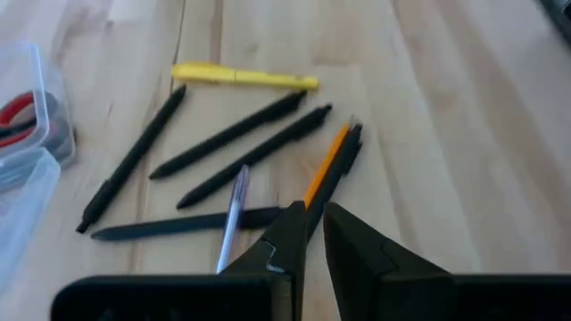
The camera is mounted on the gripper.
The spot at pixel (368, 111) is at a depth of 278 millimetres.
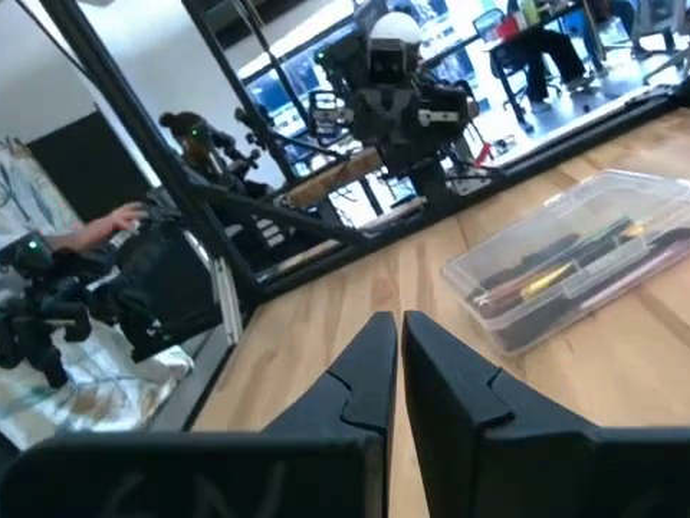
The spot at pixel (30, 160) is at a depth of 3026 millimetres.
